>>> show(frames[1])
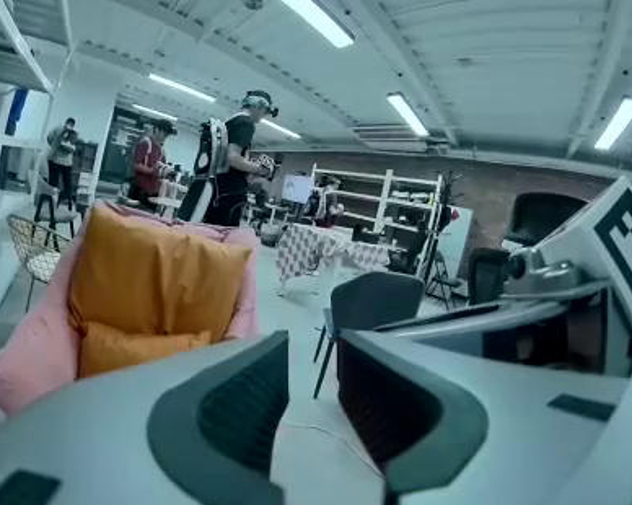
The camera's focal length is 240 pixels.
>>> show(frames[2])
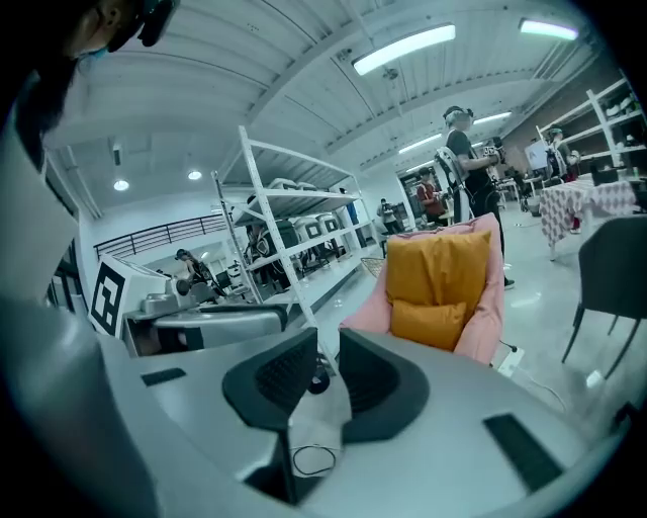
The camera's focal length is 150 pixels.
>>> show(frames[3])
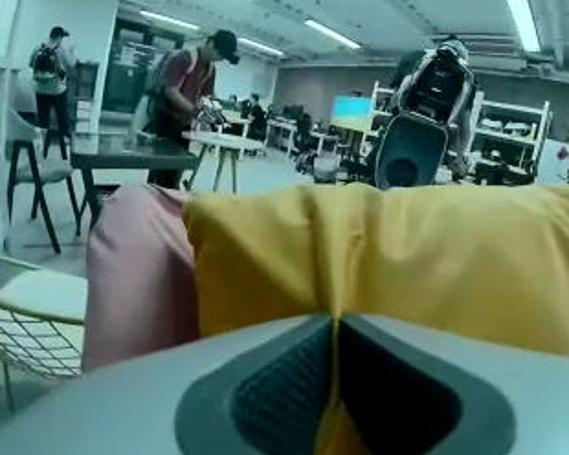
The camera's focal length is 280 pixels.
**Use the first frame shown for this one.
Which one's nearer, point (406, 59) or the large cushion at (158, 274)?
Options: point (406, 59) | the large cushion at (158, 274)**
the large cushion at (158, 274)

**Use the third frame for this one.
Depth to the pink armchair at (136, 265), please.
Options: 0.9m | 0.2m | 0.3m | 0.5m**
0.2m

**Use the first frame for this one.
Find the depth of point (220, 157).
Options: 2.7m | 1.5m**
1.5m

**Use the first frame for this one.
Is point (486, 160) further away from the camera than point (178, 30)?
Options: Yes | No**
Yes

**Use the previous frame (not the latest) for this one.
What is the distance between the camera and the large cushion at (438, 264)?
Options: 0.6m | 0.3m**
0.6m

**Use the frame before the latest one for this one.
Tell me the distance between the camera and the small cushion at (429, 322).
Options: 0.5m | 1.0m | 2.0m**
0.5m

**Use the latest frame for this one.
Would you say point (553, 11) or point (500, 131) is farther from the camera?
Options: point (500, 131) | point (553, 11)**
point (500, 131)

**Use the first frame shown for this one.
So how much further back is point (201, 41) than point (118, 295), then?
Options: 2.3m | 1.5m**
1.5m

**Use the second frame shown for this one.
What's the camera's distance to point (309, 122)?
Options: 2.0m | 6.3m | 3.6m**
2.0m

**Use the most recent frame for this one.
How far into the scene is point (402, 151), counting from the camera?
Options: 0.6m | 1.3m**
1.3m

